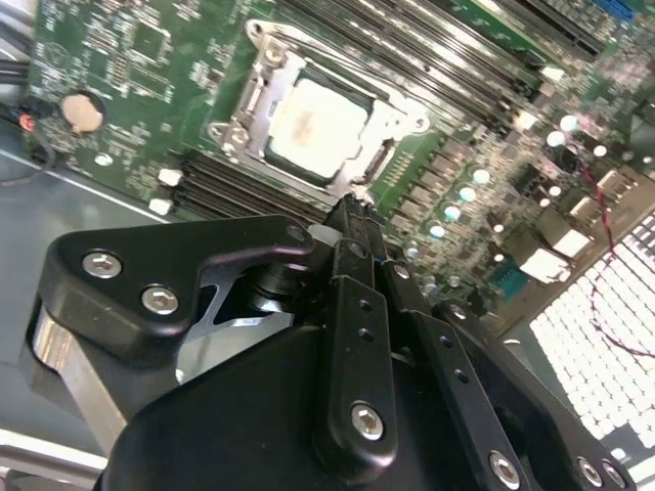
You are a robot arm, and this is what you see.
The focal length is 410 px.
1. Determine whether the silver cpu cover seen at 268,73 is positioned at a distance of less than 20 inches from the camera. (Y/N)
Y.
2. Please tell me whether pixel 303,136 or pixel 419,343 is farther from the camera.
The farther one is pixel 303,136.
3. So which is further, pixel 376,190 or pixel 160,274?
Looks like pixel 376,190.
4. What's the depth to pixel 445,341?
The depth is 3.7 inches.
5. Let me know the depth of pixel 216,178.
About 9.2 inches.
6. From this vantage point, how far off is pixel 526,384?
About 3.8 inches from the camera.
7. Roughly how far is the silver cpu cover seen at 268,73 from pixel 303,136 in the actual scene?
~1.4 inches
